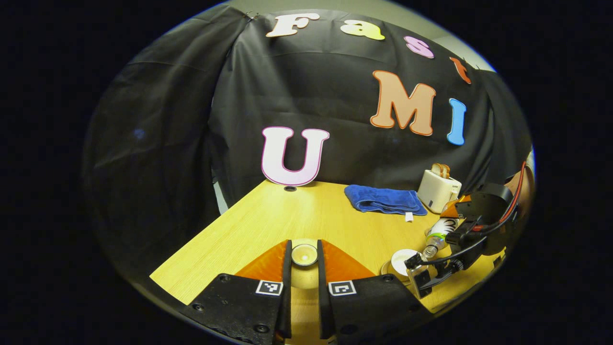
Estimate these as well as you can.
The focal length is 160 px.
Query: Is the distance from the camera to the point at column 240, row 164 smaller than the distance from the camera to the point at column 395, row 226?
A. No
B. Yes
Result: A
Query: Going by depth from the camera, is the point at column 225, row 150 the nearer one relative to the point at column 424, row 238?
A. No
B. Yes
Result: A
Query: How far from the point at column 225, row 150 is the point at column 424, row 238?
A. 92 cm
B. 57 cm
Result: A
